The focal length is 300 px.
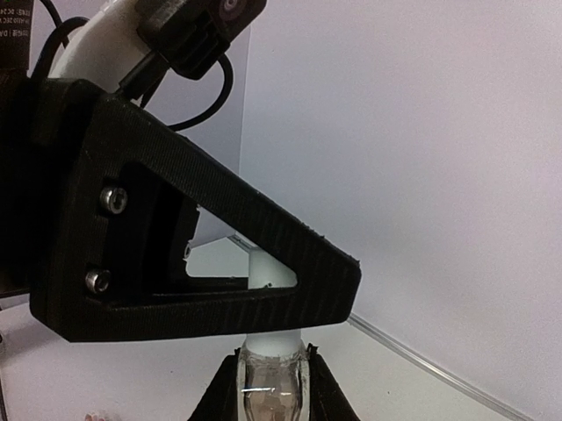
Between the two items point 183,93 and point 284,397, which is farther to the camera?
point 183,93

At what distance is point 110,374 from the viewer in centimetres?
43.7

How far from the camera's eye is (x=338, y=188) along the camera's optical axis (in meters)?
0.651

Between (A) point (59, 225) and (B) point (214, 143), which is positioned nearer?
(A) point (59, 225)

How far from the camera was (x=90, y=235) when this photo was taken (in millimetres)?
66

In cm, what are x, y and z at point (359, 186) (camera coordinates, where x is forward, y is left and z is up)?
(61.2, -17.6, 5.2)

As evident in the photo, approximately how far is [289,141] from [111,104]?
2.245ft

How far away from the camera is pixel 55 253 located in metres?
0.064

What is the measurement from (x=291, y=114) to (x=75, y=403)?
0.755 metres

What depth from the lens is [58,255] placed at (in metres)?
0.064

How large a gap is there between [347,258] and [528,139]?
18.93 inches

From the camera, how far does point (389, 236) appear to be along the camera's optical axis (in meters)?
0.582

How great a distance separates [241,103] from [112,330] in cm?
82.5

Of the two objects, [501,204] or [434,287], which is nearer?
[501,204]

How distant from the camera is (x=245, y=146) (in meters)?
0.857

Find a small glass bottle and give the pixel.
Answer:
[270, 394]

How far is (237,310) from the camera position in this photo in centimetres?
7.5

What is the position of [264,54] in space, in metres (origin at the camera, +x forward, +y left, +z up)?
(0.719, 0.026, 0.408)
